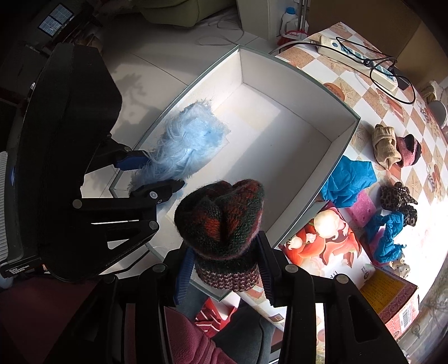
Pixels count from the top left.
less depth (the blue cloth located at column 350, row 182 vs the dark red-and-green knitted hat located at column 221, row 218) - The dark red-and-green knitted hat
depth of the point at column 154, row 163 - 5.5 in
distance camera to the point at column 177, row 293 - 2.6 in
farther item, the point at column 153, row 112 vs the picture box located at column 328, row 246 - The point at column 153, row 112
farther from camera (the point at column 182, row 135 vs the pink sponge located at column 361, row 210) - The pink sponge located at column 361, row 210
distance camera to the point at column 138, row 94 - 40.1 in
